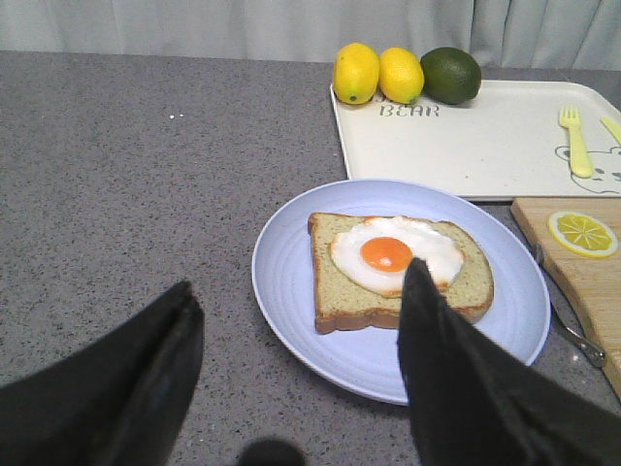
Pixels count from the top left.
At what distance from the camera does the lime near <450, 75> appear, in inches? 24.0 inches
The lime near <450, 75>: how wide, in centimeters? 6.9 centimeters
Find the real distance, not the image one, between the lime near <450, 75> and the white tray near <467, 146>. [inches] 4.1 inches
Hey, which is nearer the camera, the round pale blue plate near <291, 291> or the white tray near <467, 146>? the round pale blue plate
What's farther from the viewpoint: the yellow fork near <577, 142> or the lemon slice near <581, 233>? the yellow fork
